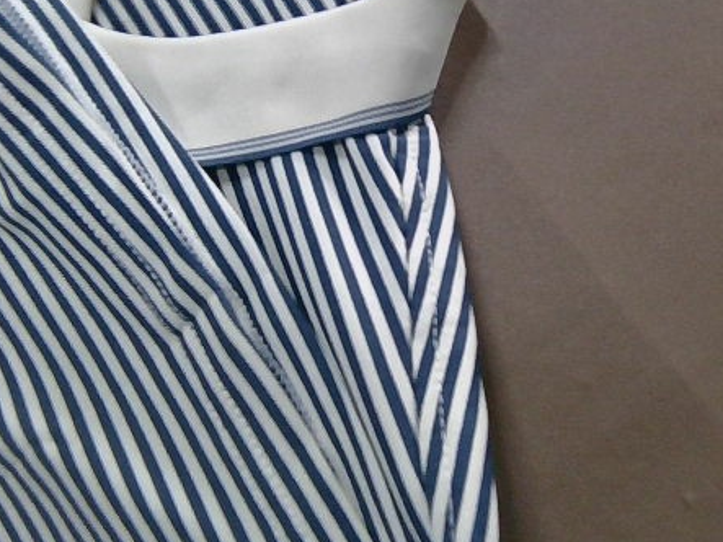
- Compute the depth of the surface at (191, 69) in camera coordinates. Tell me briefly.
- I'd estimate 205 mm.
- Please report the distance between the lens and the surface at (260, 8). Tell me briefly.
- 209 mm, roughly.
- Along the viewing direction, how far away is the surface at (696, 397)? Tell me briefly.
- Around 183 mm.
